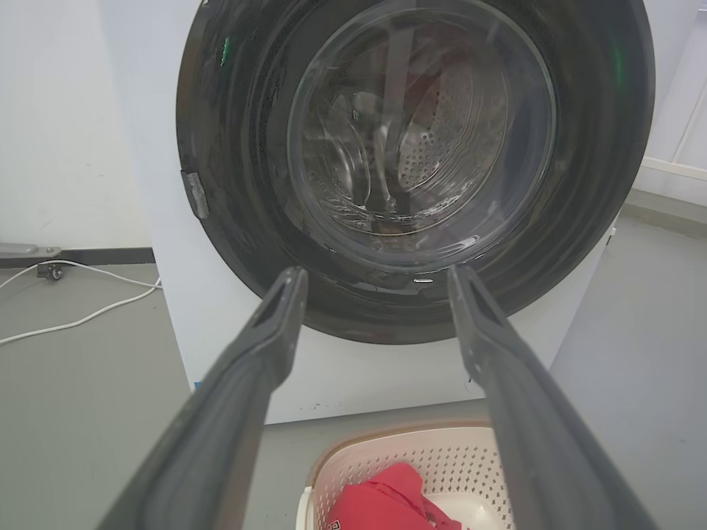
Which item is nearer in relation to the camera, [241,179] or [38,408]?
[241,179]

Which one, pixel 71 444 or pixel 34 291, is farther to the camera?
pixel 34 291

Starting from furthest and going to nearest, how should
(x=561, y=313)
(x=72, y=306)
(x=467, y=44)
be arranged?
(x=72, y=306)
(x=561, y=313)
(x=467, y=44)

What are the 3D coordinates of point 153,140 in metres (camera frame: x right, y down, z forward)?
(-0.194, -0.121, 0.363)

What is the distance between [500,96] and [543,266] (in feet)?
0.729

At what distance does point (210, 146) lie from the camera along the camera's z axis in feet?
1.154

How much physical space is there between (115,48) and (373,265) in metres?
0.338

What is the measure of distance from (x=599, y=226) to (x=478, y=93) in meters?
0.222

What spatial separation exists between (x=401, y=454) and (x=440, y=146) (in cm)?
41.6

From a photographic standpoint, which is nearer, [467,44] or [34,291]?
[467,44]

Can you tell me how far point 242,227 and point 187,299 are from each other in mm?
140

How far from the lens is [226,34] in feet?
0.998

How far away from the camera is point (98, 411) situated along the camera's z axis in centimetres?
68.1

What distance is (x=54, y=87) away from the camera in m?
0.830

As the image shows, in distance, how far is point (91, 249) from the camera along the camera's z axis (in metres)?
1.068

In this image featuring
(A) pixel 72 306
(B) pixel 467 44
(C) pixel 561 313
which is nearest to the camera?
(B) pixel 467 44

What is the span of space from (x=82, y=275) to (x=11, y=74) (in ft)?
1.662

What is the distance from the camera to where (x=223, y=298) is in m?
0.473

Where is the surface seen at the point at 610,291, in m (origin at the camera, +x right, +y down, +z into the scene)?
(0.762, 0.079, 1.006)

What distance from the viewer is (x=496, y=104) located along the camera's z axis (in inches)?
15.98

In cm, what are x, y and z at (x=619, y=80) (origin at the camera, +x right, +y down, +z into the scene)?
(27.2, -18.9, 33.5)

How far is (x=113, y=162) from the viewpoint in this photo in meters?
0.942

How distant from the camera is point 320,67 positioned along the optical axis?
0.350 m
